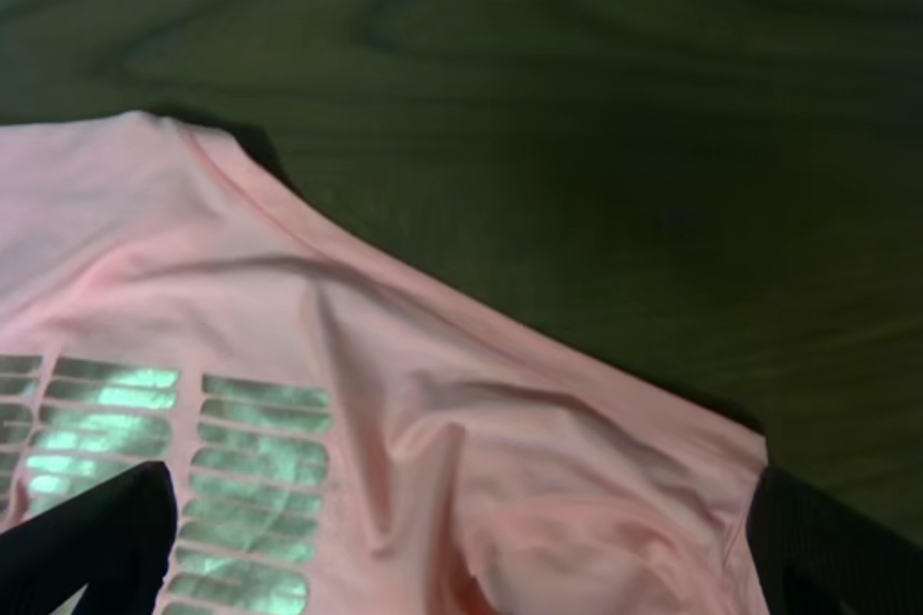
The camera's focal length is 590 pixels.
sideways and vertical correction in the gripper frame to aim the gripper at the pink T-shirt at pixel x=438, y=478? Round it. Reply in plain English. Move 1 cm left and 10 cm down.
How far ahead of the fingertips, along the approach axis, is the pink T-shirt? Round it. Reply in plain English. 12 cm more.
